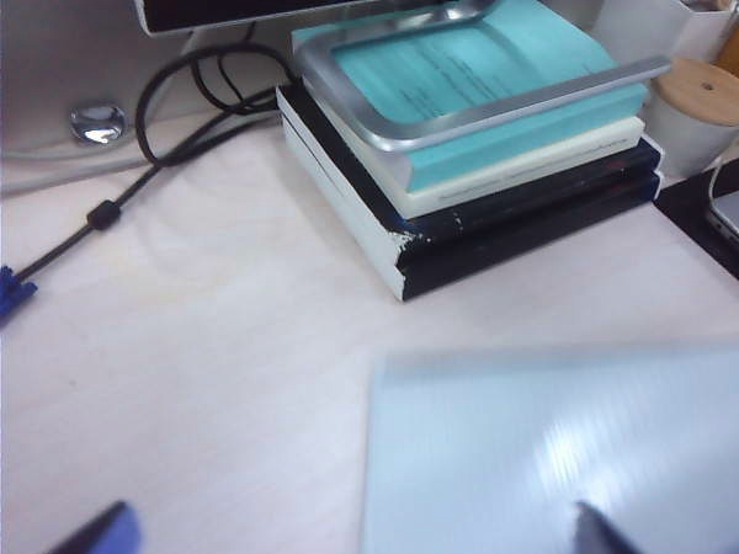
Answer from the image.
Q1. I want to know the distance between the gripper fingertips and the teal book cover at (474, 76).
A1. 16.7 in.

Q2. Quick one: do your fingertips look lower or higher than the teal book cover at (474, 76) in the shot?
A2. Lower.

